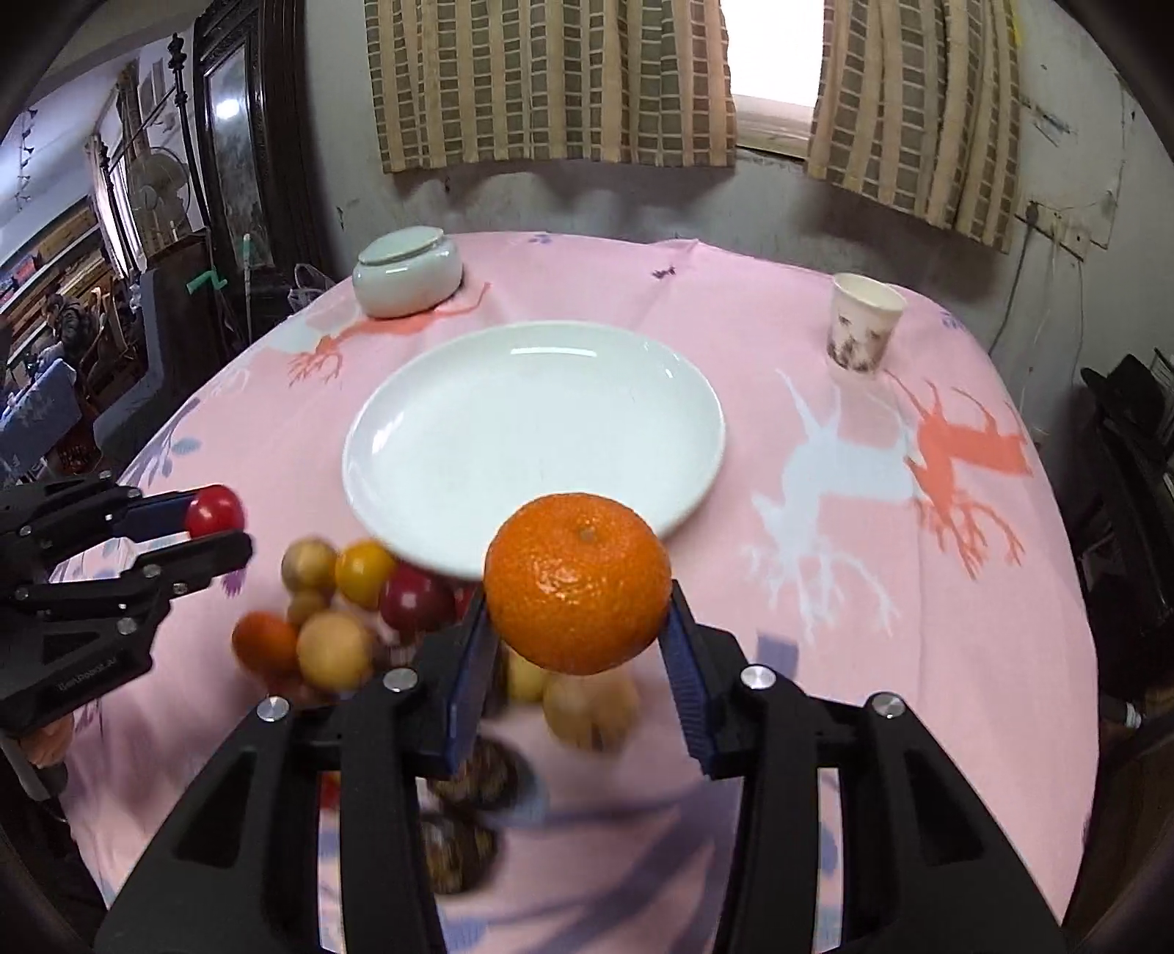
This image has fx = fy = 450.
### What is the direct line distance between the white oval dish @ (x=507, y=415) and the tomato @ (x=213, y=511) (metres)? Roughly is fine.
0.23 m.

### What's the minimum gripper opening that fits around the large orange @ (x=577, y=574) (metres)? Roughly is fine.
0.04 m.

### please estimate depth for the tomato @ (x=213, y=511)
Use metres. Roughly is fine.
0.14 m.

